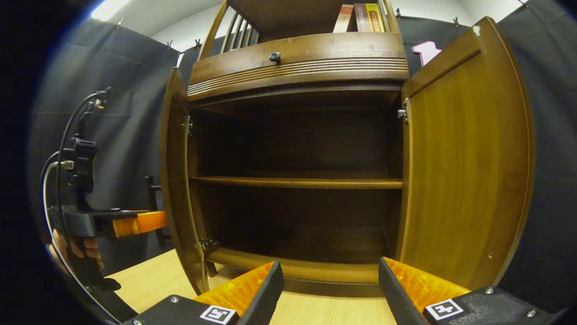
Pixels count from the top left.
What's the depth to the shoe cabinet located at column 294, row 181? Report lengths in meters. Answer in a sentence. The distance between the lens and the shoe cabinet located at column 294, row 181 is 0.455 m.
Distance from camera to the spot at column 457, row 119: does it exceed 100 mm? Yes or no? Yes.
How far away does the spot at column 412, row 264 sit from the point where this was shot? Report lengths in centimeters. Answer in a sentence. The spot at column 412, row 264 sits 28.8 cm from the camera.
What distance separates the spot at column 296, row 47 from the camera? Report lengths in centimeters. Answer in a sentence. Seen from the camera, the spot at column 296, row 47 lies at a depth of 42.3 cm.
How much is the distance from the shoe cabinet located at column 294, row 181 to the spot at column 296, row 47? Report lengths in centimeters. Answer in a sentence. Measured in 3D, the distance from the shoe cabinet located at column 294, row 181 to the spot at column 296, row 47 is 36.4 cm.
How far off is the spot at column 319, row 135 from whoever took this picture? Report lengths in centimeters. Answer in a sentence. The spot at column 319, row 135 appears at a camera distance of 78.6 cm.
